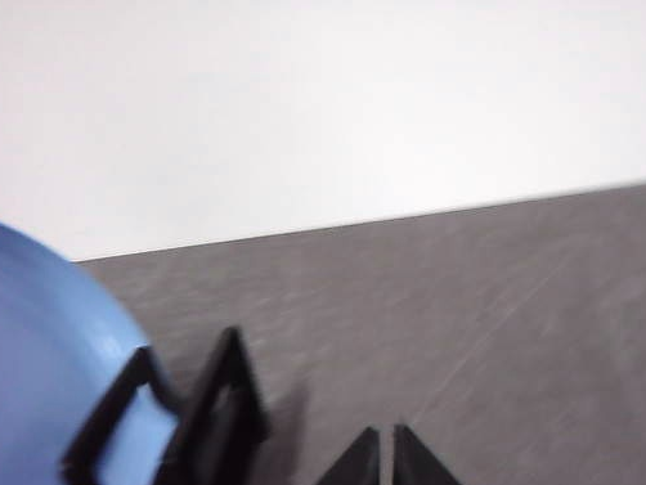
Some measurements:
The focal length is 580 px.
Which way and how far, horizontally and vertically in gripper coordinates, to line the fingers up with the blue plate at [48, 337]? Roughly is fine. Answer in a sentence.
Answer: In the gripper's frame, pointing the fingers straight at the blue plate at [48, 337] calls for a shift of 20cm left and 7cm down.
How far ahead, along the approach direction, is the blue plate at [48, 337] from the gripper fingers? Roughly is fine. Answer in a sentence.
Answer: The remaining forward travel before the fingers are even with the blue plate is 21cm.
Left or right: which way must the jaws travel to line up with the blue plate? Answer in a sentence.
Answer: Relative to my fingers, the blue plate is on my left.
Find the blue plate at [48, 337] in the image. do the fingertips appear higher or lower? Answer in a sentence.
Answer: In the image, the fingertips appear lower than the blue plate at [48, 337].
